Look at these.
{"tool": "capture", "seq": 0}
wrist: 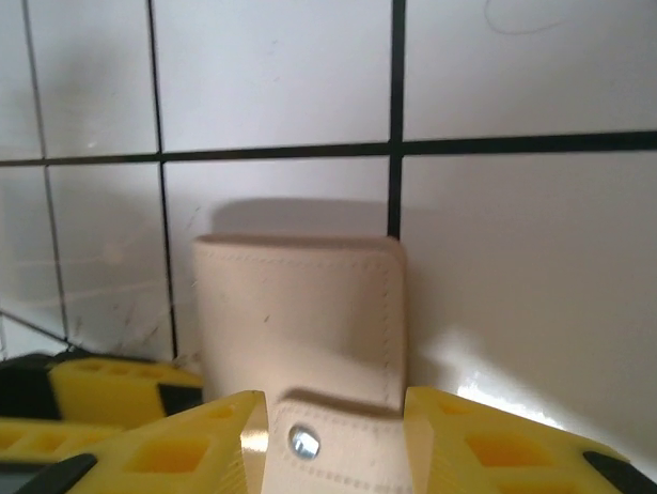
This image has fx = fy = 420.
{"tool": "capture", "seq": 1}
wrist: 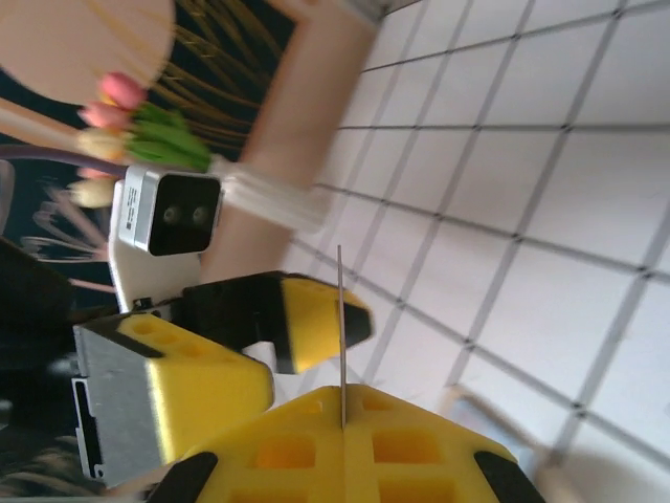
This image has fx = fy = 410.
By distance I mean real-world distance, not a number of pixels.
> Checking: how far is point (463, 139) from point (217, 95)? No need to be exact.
410 mm
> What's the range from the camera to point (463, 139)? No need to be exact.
440 mm
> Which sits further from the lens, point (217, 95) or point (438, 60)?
point (217, 95)
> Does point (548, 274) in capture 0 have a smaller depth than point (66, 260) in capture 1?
yes
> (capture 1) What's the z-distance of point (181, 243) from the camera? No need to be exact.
208 mm
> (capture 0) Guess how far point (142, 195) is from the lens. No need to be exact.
174 mm
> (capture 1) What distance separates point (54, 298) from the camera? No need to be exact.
220 mm
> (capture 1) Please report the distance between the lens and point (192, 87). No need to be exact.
636 mm
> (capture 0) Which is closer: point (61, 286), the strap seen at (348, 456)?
the strap seen at (348, 456)
